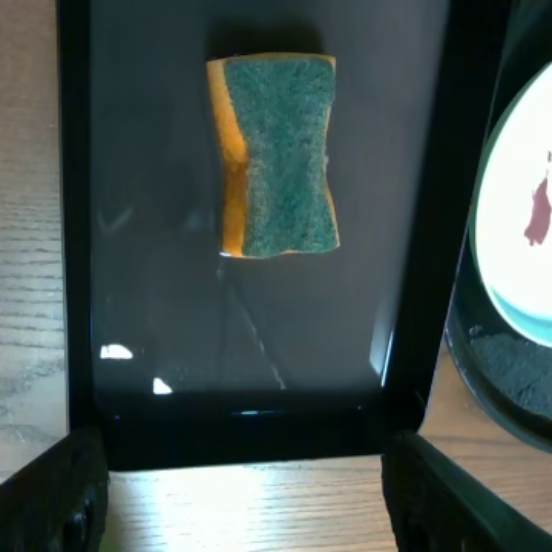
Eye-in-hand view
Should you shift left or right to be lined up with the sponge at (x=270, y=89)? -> Right
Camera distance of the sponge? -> ~8.4 in
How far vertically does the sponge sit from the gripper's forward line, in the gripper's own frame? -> 2.0 in up
